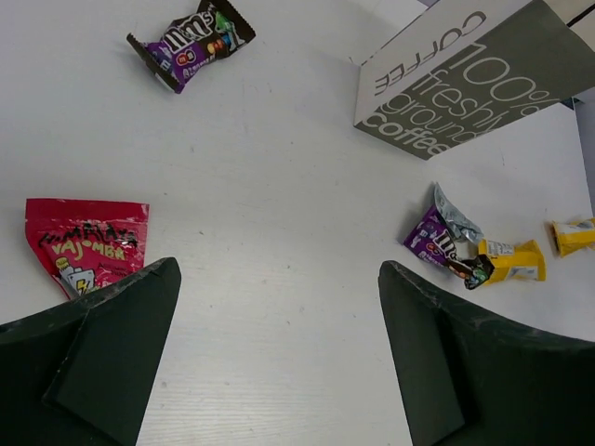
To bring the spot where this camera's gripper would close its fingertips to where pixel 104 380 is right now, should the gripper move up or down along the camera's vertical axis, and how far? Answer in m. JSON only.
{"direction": "down", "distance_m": 0.022}

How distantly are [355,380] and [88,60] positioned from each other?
0.406 m

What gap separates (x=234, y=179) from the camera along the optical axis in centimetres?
37.1

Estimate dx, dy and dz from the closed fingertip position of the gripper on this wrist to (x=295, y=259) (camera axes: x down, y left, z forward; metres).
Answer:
(0.018, -0.010, 0.233)

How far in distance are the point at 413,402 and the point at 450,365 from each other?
0.033 m

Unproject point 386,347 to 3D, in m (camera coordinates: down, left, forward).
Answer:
(0.136, -0.108, 0.410)

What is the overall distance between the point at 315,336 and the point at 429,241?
0.188 metres

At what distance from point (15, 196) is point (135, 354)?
9.74 inches

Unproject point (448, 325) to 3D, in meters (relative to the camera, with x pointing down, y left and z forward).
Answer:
(0.023, -0.037, 0.085)

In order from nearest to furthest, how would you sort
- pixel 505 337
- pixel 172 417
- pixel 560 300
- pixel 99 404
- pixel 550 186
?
pixel 505 337, pixel 99 404, pixel 172 417, pixel 560 300, pixel 550 186

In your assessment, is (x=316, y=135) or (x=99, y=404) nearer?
(x=99, y=404)

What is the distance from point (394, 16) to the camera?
557mm

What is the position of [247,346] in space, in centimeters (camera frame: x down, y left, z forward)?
(11.1, 4.0, 33.8)

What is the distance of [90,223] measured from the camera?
28.6 centimetres

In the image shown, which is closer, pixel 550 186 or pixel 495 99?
pixel 495 99

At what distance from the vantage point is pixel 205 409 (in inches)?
12.16

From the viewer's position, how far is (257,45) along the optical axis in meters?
0.423

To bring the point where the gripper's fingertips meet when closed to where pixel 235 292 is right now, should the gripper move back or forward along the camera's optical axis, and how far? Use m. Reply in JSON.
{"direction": "forward", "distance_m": 0.195}

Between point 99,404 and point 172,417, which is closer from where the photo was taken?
point 99,404

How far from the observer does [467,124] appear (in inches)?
16.87

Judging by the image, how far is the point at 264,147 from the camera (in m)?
0.397

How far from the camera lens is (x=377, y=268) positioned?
1.413ft

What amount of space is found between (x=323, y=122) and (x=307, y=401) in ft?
1.021

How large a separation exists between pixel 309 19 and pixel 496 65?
9.69 inches

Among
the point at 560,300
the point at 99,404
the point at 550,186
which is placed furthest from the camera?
the point at 550,186

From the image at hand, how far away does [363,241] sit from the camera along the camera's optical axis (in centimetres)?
42.9

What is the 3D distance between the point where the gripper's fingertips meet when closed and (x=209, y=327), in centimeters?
20.3
